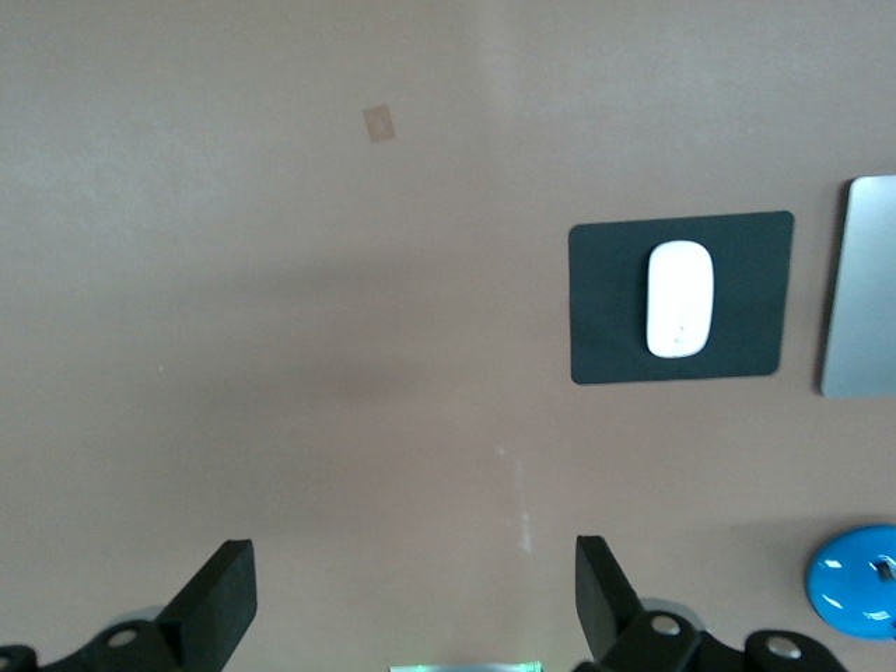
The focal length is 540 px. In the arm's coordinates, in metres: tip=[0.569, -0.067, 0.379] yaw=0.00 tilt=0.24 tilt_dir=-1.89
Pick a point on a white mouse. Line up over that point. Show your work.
White mouse: pixel (679, 272)
Where the gripper would land: (470, 282)
Gap right in the picture ≈ 0.197 m
Gap up in the picture ≈ 0.009 m
Picture right, in the arm's axes = (cos(yaw), sin(yaw)) = (cos(0.00), sin(0.00)) = (1.000, 0.000)
Picture up, in the arm's axes = (-sin(yaw), cos(yaw)) = (0.000, 1.000)
Move = gap right × picture right + gap up × picture up = 0.197 × (1.000, 0.000) + 0.009 × (0.000, 1.000) = (0.197, 0.009) m
Target = tip + move = (0.569, -0.067) + (0.197, 0.009) = (0.766, -0.058) m
Length of the move = √(0.197² + 0.009²) = 0.197 m
Lined up to begin with (within 0.02 m)? 0.197 ≥ 0.02, so no
